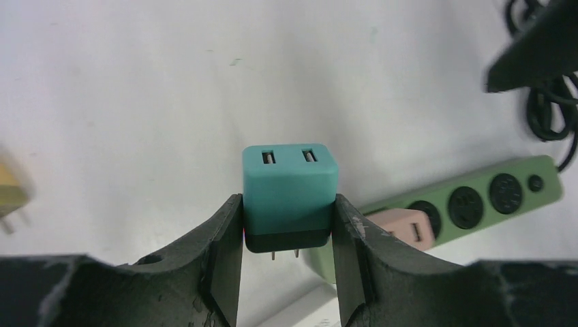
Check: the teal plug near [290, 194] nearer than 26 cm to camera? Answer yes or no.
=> Yes
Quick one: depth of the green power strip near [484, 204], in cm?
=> ~25.7 cm
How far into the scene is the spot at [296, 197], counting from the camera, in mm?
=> ~123 mm
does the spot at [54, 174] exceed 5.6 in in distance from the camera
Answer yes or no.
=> Yes
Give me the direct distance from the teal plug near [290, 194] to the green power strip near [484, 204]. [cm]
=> ~21.8 cm
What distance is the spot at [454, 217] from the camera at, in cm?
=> ~24.6 cm
